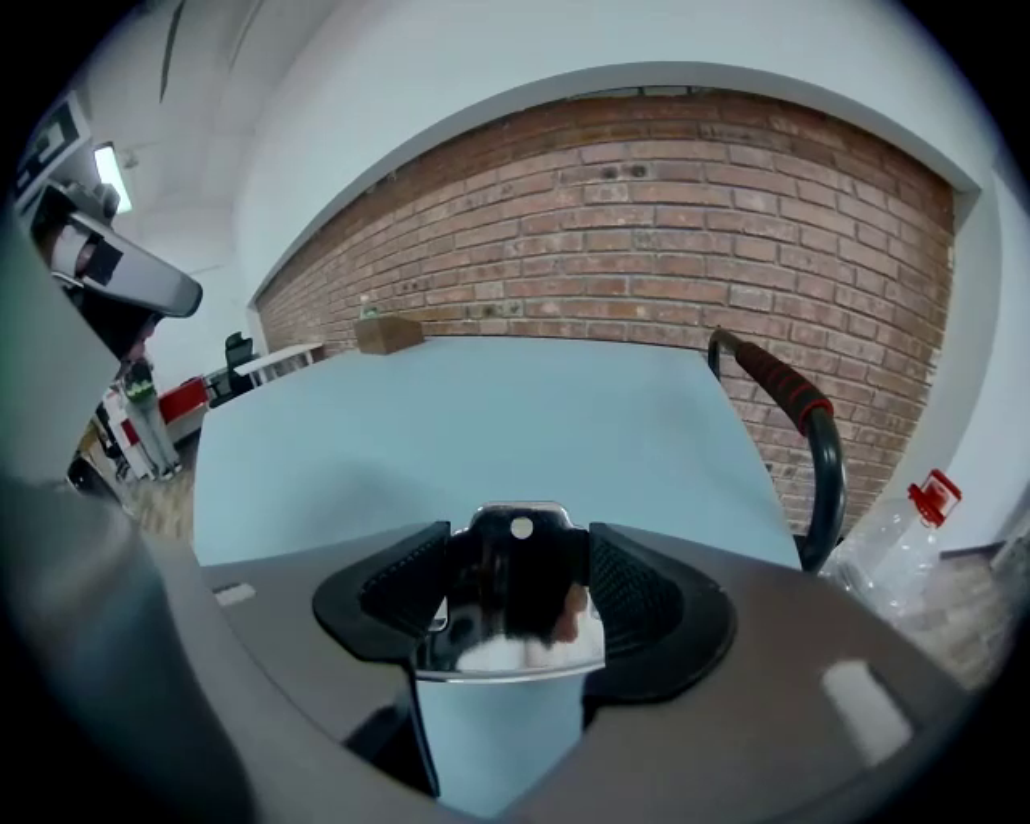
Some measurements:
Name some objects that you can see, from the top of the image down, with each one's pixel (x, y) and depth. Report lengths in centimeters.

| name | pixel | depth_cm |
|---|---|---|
| brown cardboard box | [388, 333] | 67.9 |
| white table | [354, 444] | 26.5 |

